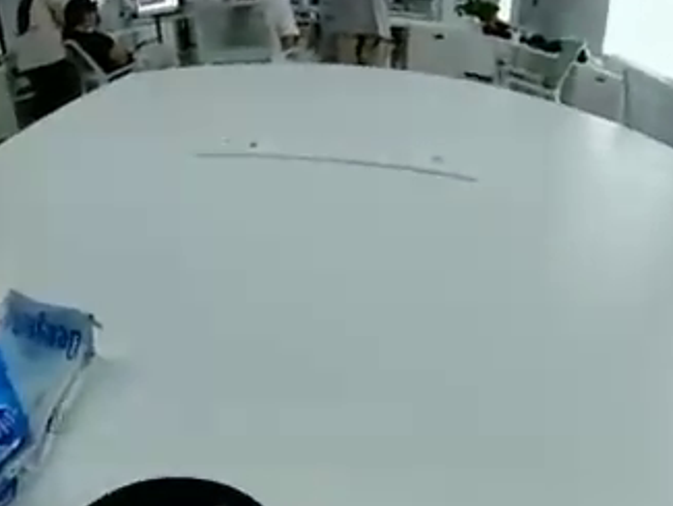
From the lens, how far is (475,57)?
282.8 centimetres

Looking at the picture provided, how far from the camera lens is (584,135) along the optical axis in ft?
2.28

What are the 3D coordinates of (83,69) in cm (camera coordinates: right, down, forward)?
(-155.3, -132.0, 237.1)

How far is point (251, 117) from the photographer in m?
0.58

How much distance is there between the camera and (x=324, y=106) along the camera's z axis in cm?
62.6

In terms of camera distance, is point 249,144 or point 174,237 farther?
point 249,144

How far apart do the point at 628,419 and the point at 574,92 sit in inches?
127.50

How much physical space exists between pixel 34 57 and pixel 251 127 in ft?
9.86

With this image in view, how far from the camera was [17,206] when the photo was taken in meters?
0.38

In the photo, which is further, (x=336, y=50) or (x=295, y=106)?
(x=336, y=50)

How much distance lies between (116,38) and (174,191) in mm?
2572

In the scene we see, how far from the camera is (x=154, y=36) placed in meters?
3.12

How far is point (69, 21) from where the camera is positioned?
2034 millimetres

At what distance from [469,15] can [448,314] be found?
3558 mm

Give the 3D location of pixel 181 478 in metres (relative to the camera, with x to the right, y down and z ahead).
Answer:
(-0.063, 0.091, 0.154)

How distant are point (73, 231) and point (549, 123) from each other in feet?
2.46

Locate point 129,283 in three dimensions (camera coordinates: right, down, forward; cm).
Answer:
(-13.7, 1.6, 26.9)

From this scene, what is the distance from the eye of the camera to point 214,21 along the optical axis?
2.31 m

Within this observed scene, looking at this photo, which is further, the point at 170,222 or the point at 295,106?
the point at 295,106

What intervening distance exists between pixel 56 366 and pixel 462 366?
21.5 cm

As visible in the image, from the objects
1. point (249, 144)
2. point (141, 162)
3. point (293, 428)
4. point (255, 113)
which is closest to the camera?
point (293, 428)

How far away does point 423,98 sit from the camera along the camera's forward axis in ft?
2.37

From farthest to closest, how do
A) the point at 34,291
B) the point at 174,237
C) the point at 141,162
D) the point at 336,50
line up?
1. the point at 336,50
2. the point at 141,162
3. the point at 174,237
4. the point at 34,291
